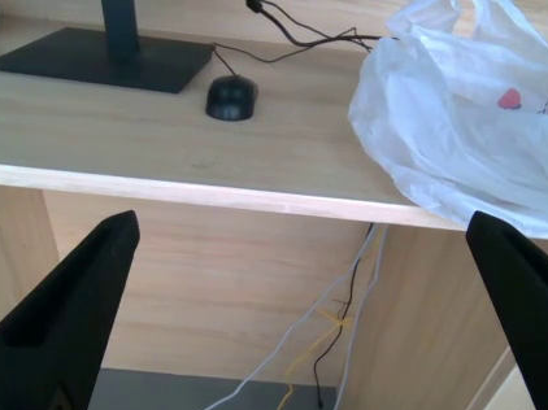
Give me the direct distance from the black mouse at pixel (x=233, y=90) to the bag at pixel (x=504, y=131). (in centimeters) 25.7 centimetres.
What's the minimum gripper opening that fits around the black mouse at pixel (x=233, y=90), in centimeters? 4.7 centimetres.
What's the camera depth reading for the bag at pixel (x=504, y=131), in centimeters? 24.6 centimetres.
